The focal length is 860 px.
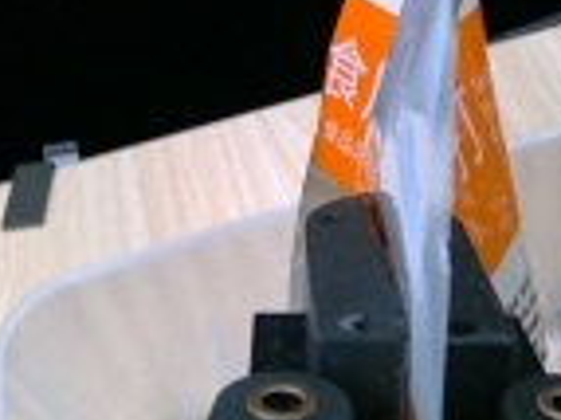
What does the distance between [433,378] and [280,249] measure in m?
0.214

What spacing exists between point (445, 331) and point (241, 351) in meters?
0.245

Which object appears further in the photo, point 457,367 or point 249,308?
point 249,308

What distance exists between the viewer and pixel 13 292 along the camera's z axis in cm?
40.1

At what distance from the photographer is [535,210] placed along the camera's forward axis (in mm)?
304

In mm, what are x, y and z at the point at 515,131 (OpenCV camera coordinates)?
(115, -38, 415)

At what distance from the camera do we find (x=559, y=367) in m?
0.320

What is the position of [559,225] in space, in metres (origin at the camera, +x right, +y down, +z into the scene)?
(0.103, 0.006, 0.313)

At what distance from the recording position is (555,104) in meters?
0.424

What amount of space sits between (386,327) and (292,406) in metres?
0.012

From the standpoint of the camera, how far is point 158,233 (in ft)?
1.349

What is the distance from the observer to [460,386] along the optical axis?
76 mm

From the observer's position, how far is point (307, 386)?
74 mm

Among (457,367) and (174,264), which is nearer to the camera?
(457,367)

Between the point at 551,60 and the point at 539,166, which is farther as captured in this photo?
the point at 551,60

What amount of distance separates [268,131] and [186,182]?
0.051m

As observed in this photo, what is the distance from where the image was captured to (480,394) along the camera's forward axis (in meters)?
0.076

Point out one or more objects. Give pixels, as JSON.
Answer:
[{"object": "clear plastic bin", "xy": [88, 359]}, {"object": "orange-and-white snack bag", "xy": [413, 64]}]
